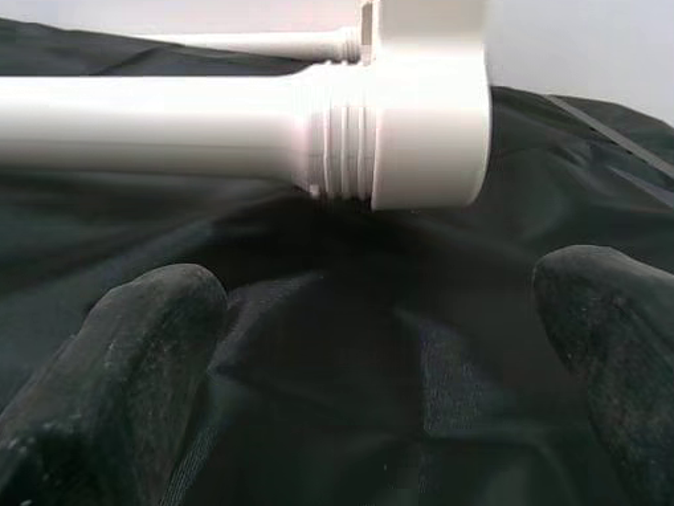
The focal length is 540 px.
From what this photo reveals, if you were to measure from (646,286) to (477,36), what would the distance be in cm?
10.8

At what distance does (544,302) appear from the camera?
0.324 feet

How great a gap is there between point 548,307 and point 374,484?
0.05m

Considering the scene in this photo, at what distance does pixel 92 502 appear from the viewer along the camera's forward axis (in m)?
0.06

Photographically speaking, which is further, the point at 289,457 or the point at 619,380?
the point at 289,457

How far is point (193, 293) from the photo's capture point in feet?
0.29

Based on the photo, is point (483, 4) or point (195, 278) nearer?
point (195, 278)

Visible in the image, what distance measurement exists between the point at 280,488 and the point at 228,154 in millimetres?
91

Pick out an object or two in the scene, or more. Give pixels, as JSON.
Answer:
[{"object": "threaded corner socket", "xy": [420, 134]}]

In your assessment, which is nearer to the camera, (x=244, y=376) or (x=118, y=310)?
(x=118, y=310)

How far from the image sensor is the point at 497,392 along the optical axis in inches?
5.53

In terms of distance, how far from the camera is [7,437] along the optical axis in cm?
5.6

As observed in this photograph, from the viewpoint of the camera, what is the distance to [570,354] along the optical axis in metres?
0.09

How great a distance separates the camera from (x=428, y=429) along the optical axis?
127mm

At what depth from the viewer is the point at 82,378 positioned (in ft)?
0.20

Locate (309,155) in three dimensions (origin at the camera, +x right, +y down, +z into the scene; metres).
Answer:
(-0.008, -0.028, 0.151)

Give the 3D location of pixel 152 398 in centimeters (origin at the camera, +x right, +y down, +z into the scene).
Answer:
(-2.4, 1.9, 7.0)
